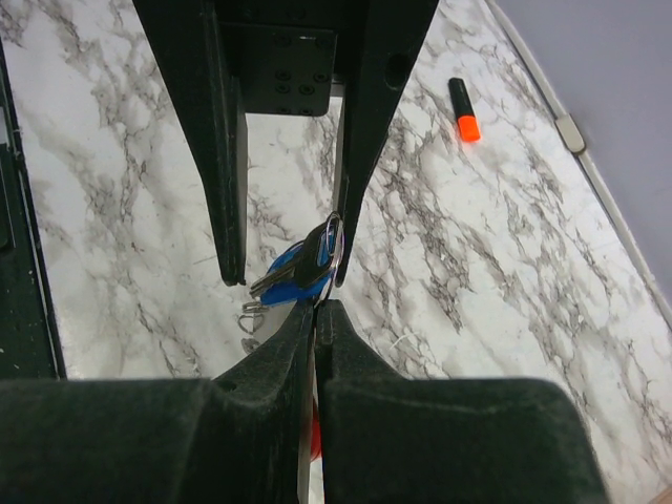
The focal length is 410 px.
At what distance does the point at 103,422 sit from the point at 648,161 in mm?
733

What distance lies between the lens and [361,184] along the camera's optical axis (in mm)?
141

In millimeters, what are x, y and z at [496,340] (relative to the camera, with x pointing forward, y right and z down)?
(478, 184, 101)

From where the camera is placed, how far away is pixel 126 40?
470 millimetres

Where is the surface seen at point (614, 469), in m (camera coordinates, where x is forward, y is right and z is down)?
(0.466, 0.316, 0.246)

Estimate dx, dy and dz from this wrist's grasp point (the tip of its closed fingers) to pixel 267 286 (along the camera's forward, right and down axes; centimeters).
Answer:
(0.4, -1.9, -0.6)

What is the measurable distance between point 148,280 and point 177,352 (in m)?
0.073

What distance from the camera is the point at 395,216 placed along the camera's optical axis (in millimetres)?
496

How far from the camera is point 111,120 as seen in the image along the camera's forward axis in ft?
1.416

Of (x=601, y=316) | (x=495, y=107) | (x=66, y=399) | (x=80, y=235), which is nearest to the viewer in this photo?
(x=66, y=399)

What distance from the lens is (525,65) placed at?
2.249 feet

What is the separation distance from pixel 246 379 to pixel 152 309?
341mm

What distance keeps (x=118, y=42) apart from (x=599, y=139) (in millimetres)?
682

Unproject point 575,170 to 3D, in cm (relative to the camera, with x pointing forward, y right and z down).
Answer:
(62.6, 36.3, -12.7)

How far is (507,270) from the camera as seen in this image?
1.702 feet

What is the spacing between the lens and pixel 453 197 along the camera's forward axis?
533 millimetres

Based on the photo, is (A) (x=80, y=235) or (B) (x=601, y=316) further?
(B) (x=601, y=316)

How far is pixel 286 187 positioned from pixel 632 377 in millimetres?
495

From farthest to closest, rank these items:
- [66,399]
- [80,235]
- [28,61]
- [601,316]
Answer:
[601,316], [28,61], [80,235], [66,399]

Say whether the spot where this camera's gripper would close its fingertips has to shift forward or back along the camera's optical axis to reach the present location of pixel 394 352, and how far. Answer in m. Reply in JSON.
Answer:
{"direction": "forward", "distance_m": 0.287}

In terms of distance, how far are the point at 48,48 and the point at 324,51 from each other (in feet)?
1.472

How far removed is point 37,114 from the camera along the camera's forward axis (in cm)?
41.0

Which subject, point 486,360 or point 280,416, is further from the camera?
point 486,360

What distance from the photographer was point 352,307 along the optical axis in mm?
439

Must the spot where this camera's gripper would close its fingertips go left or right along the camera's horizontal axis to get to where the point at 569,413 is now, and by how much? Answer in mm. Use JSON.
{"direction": "right", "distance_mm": 26}

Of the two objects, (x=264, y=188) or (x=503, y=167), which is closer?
(x=264, y=188)

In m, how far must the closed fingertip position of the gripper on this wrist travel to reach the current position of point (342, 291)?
0.294
